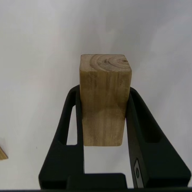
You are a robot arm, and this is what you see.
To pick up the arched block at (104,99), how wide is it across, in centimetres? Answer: 2.7cm
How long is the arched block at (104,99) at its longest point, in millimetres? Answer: 62mm
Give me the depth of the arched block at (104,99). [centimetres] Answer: 10.1cm
